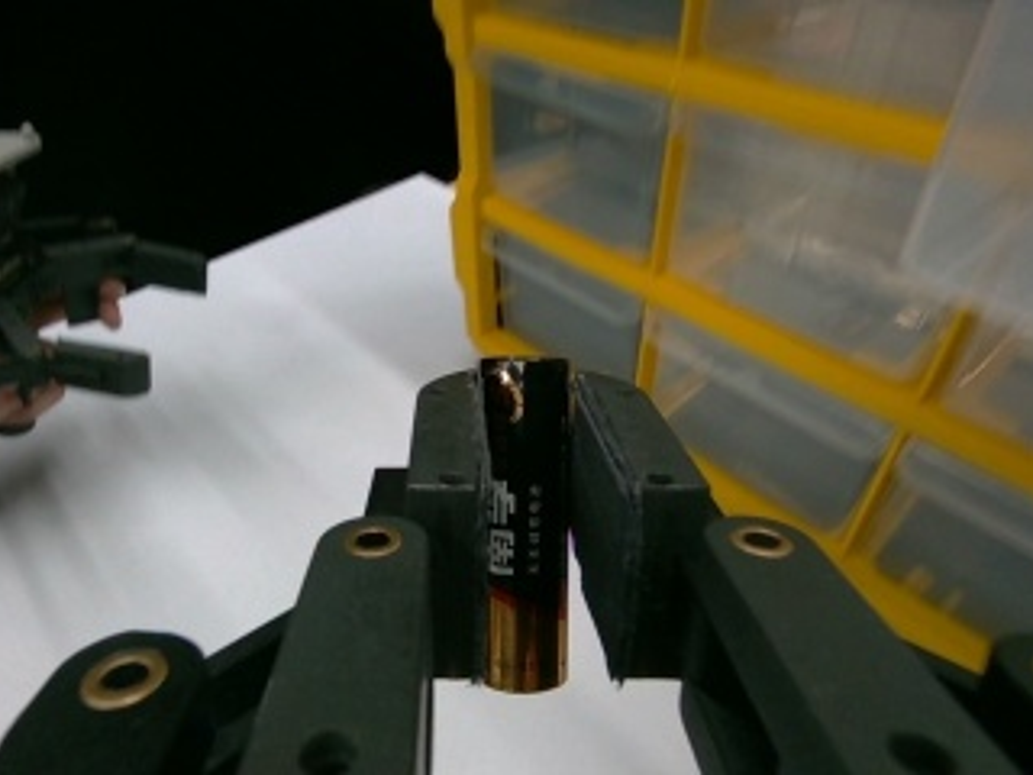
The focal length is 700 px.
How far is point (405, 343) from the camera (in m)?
0.498
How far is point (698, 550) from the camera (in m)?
0.070
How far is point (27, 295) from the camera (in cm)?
34.4
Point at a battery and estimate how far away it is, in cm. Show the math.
Location: (527, 395)
Edges: (524, 360), (524, 692)
Span in pixels = 692 - 360 = 332 px
Actual span: about 4.7 cm
Depth = focal length * actual span / span in pixels = 700 * 4.7 / 332 = 9.9 cm
